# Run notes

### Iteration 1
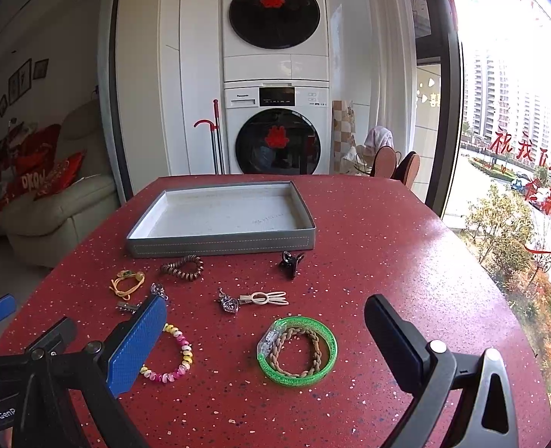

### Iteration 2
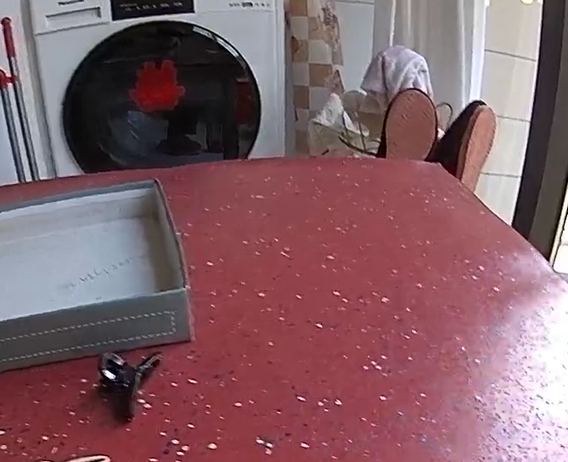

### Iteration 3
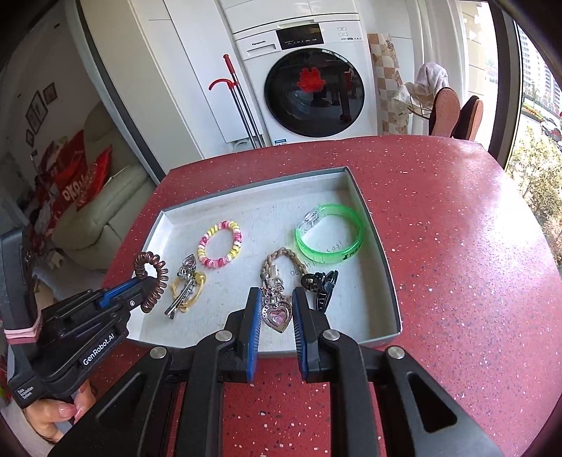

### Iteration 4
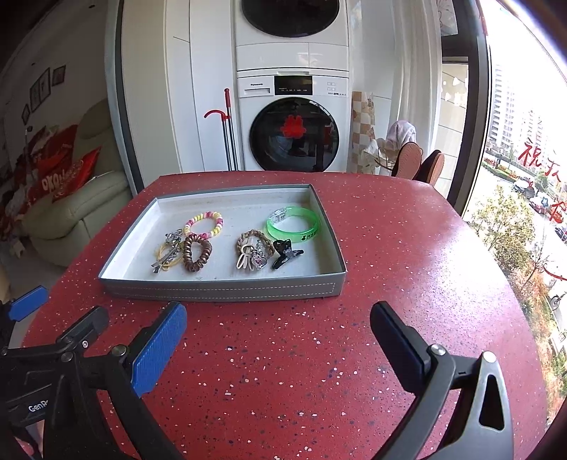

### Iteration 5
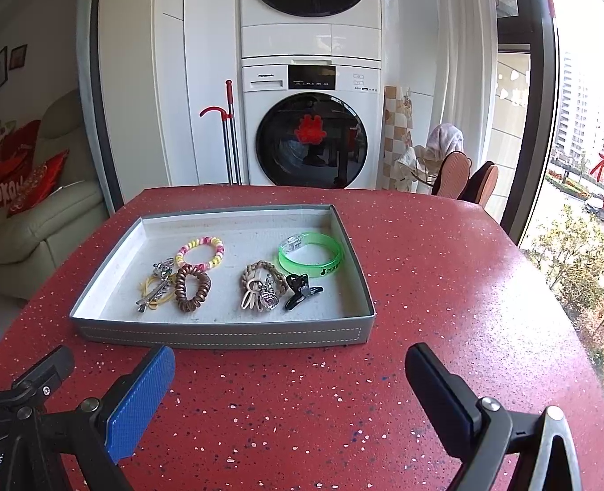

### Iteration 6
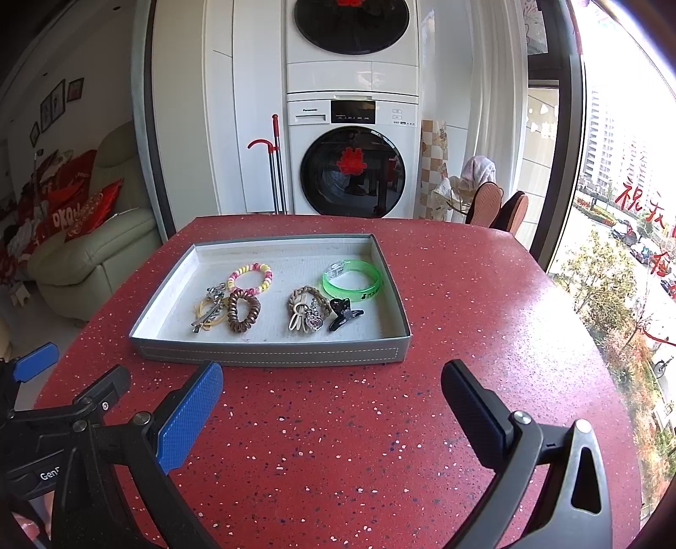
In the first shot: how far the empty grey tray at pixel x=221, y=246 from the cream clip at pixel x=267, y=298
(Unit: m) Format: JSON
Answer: {"answer_m": 0.112}
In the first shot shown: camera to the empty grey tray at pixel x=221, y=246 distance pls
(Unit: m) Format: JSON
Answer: {"answer_m": 0.328}
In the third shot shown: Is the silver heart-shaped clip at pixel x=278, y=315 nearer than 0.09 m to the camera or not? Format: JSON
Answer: {"answer": false}
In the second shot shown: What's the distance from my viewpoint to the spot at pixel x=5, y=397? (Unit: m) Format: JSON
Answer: {"answer_m": 0.253}
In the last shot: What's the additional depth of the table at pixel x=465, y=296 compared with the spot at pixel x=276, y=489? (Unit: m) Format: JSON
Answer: {"answer_m": 0.172}
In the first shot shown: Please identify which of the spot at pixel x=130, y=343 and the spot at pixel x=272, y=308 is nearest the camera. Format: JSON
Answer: {"answer": "spot at pixel x=130, y=343"}
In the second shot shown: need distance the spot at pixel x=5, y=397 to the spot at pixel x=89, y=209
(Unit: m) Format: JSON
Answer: {"answer_m": 0.235}
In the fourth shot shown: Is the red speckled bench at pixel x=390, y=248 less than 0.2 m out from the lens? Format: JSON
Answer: {"answer": false}
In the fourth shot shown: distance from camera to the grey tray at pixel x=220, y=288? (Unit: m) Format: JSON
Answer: {"answer_m": 0.205}
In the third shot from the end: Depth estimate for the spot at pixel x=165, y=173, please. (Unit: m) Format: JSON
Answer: {"answer_m": 0.959}
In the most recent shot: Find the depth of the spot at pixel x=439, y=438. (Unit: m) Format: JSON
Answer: {"answer_m": 0.173}
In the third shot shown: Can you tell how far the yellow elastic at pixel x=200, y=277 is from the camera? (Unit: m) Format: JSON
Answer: {"answer_m": 0.236}
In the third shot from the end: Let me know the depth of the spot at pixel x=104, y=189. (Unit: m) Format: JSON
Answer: {"answer_m": 0.817}
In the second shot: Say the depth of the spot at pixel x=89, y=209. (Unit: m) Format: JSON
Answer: {"answer_m": 0.459}
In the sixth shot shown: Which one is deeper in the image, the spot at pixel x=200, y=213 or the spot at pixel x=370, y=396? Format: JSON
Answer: {"answer": "spot at pixel x=200, y=213"}
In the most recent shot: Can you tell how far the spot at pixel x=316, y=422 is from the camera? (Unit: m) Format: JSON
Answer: {"answer_m": 0.192}
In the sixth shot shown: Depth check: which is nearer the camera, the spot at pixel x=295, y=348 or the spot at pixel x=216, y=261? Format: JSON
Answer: {"answer": "spot at pixel x=295, y=348"}
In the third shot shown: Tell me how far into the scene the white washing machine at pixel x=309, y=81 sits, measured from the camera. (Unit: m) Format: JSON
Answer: {"answer_m": 0.808}
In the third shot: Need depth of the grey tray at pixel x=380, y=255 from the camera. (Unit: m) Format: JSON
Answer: {"answer_m": 0.174}
